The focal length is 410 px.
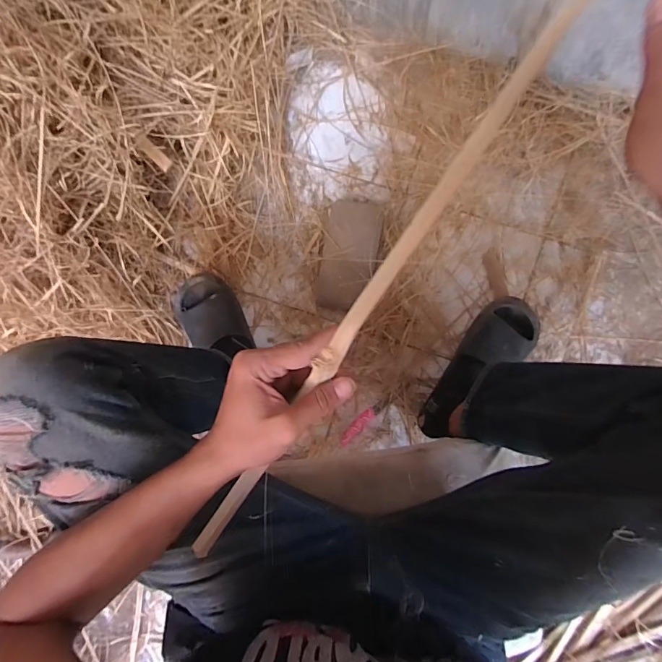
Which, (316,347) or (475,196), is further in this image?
(475,196)

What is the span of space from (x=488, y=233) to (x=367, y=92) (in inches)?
15.17

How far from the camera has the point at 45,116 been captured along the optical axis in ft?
2.014

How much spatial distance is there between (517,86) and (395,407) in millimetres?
651

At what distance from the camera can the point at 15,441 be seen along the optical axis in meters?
0.349

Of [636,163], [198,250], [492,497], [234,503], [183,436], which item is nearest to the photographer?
[636,163]

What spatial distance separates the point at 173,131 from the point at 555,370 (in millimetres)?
753

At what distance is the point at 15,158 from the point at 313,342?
0.589 meters

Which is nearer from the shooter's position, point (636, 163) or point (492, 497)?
point (636, 163)

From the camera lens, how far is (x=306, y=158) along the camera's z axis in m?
0.862

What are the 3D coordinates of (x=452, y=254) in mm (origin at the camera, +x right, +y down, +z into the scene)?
(249, -157, 842)

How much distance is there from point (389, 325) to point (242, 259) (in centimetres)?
33.5

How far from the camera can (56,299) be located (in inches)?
26.47

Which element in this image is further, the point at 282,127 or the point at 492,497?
the point at 282,127

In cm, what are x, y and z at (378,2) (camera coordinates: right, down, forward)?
(9.0, -62.4, 77.8)

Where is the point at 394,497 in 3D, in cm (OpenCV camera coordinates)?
(9.7, 25.3, 62.3)

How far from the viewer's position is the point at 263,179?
2.744 feet

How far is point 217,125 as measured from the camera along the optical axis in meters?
0.743

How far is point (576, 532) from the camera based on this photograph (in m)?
0.428

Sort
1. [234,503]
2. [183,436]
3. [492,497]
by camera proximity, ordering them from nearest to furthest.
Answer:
[234,503]
[183,436]
[492,497]

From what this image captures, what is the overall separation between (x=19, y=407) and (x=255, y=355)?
212mm

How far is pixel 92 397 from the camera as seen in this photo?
14.95 inches

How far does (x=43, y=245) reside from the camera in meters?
0.624
